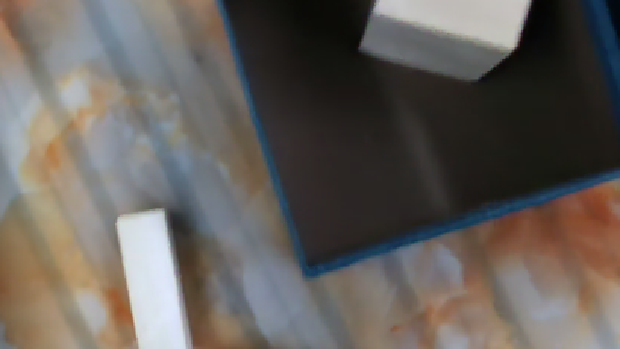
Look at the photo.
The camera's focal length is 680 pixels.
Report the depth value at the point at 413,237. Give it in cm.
It's roughly 28.6 centimetres from the lens.

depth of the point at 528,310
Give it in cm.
Roughly 35.1 centimetres.

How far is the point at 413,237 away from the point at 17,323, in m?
Close to 0.209 metres.

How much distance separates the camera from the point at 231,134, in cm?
35.2 centimetres from the camera.

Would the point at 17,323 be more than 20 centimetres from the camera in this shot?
yes

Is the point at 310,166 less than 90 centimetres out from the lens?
yes

